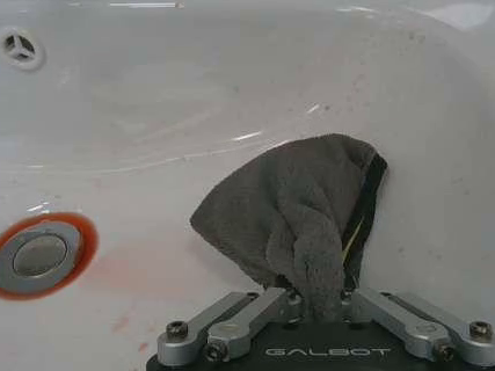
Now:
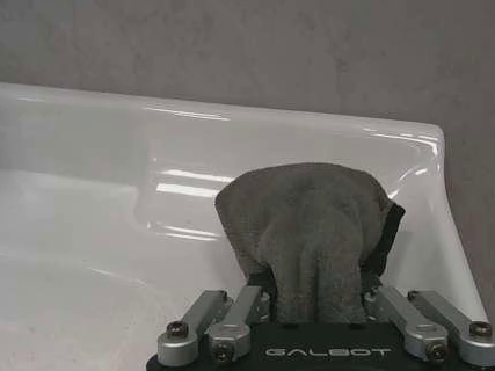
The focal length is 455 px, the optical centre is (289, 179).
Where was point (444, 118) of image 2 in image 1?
out of view
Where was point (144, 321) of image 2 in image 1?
[388, 41]
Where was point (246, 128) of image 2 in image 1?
out of view
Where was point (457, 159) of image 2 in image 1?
out of view
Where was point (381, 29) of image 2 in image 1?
out of view
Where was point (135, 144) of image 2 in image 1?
out of view
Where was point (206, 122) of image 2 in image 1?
out of view
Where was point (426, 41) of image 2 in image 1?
out of view
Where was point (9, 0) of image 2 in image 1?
out of view
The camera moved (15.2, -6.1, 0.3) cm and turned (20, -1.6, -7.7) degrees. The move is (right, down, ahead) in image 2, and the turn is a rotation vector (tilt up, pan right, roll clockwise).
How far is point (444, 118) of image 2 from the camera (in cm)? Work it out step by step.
In image 1: out of view, so can't triangulate
Estimated depth ≈ 34.1 cm
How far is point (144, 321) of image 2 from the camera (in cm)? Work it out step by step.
In image 1: (388, 41)
Lens distortion: small
Corrected for the turn = (388, 41) rotated by (-20, 1.6, 7.7) degrees = (404, 218)
Parallax in x = 404 − 144 = 260 px
Pixels from centre = 404 − 289 = 115 px
Depth = (focal length × move right − pixels from centre × move ahead) / parallax = (455 × 15.2 − 115 × 0.3) / 260 = (6916 − 34.5) / 260 = 6881.5 / 260 = 26.5 cm
